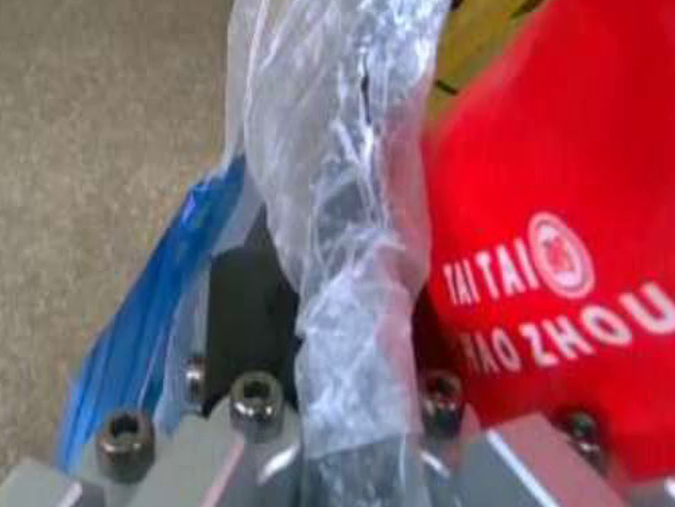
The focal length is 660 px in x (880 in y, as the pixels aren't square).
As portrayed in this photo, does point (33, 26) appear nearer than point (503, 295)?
No

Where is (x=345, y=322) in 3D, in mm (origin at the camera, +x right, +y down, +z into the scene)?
(1, 8, 105)

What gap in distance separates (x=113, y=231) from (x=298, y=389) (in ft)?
1.366

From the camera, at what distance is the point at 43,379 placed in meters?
0.419

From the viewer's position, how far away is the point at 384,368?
103 mm

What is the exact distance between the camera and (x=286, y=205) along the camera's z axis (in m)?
0.117

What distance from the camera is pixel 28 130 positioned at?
0.498 meters

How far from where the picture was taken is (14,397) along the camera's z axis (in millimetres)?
406

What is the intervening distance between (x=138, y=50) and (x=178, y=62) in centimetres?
3.7

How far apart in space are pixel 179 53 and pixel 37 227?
19.4cm

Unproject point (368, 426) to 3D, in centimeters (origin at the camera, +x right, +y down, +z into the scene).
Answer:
(0.4, 1.9, 9.9)

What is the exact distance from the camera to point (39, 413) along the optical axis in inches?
16.07

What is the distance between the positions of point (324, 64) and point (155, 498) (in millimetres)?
60

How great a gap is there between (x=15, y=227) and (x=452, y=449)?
43.6cm

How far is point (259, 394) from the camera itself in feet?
0.339

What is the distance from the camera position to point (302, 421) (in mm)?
103

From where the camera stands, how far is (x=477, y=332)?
12.8 centimetres

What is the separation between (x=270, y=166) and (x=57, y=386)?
0.356 metres

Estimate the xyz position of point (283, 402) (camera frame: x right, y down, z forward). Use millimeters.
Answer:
(-9, 17, 104)
